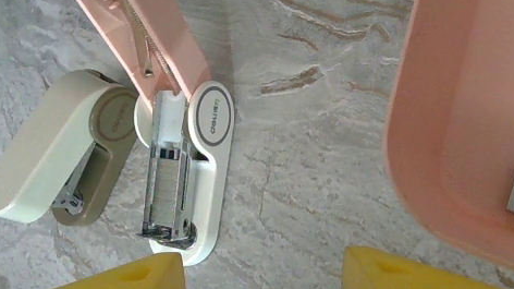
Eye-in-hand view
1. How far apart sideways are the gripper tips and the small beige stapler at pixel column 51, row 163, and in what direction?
3.0 in left
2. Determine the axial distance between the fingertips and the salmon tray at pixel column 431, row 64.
1.2 in
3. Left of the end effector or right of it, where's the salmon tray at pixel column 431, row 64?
right
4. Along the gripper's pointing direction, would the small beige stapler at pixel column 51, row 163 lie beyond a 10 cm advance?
no
